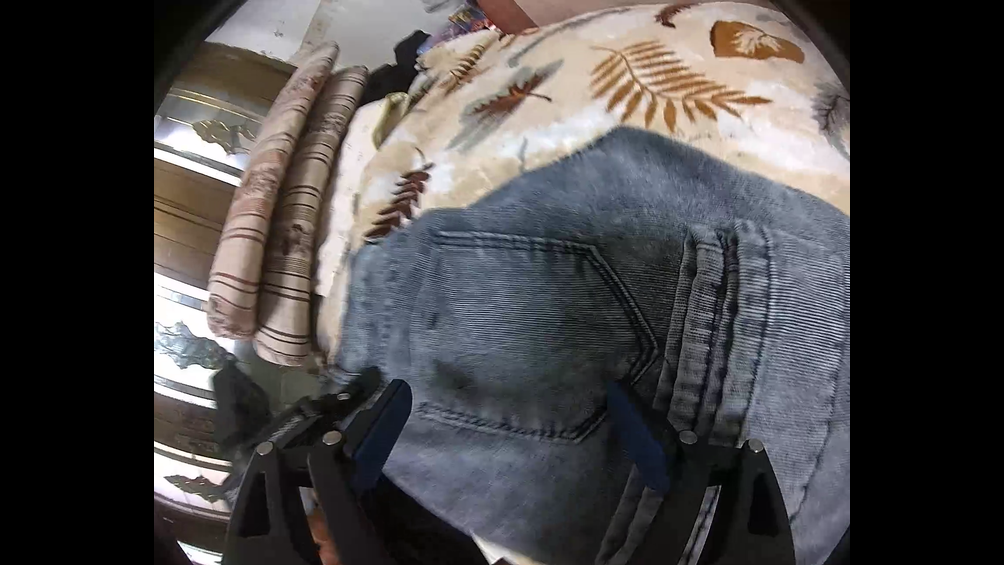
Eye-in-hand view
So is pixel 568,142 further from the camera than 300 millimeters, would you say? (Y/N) N
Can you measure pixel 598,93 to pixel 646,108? 49 millimeters
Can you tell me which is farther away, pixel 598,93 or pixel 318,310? Pixel 318,310
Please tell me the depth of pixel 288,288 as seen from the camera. 360 millimeters
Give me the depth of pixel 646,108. 142 millimeters
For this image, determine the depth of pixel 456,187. 247 millimeters
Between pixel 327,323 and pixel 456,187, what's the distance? 315 millimeters
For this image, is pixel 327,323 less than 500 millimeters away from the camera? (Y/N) Y
